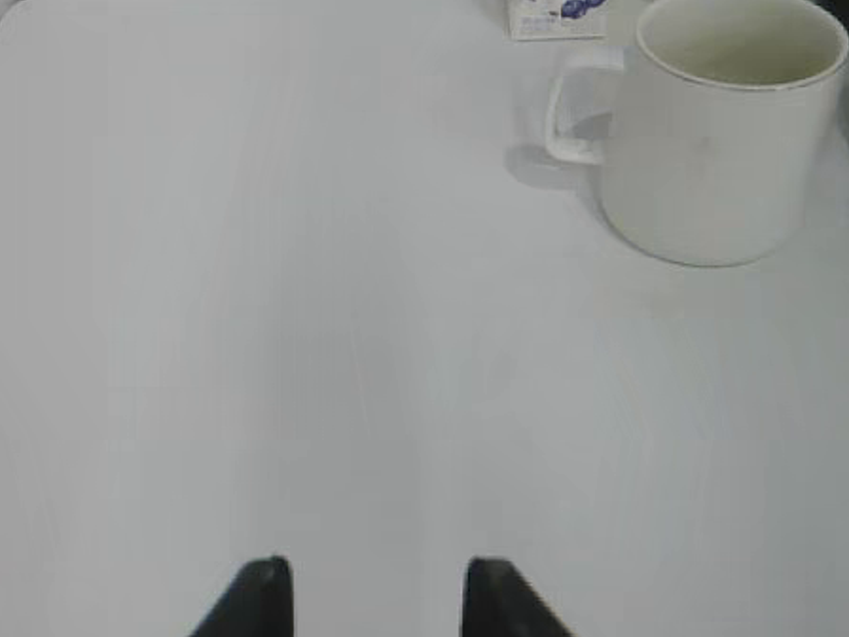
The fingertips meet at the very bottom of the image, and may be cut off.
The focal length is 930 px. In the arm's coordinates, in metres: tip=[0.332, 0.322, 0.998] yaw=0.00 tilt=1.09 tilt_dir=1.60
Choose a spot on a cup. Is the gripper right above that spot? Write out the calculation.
Cup: pixel (722, 114)
Spot straight below the gripper: below the image
Error right in the image ≈ 0.133 m
Error up in the image ≈ 0.258 m
Image right, in the arm's axes = (cos(yaw), sin(yaw)) = (cos(0.00), sin(0.00)) = (1.000, 0.000)
Image up, in the arm's axes = (-sin(yaw), cos(yaw)) = (0.000, 1.000)
Move = error right × image right + error up × image up = 0.133 × (1.000, 0.000) + 0.258 × (0.000, 1.000) = (0.133, 0.258) m
New position = tip + move = (0.332, 0.322) + (0.133, 0.258) = (0.465, 0.580) m
Length of the move = √(0.133² + 0.258²) = 0.290 m
Lined up (within 0.02 m)? 0.290 ≥ 0.02, so no
